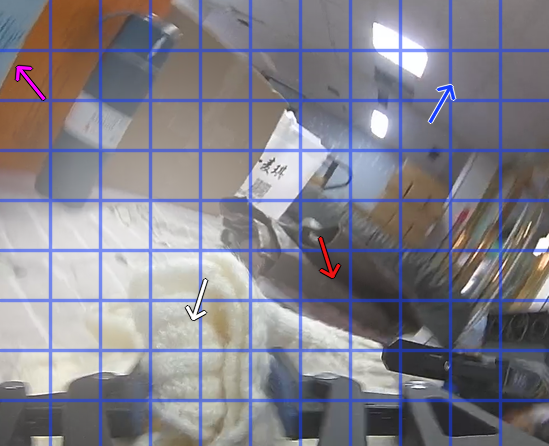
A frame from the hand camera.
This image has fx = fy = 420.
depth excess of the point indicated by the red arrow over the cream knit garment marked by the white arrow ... 0.370 meters.
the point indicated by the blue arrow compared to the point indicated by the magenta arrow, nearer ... The point indicated by the magenta arrow.
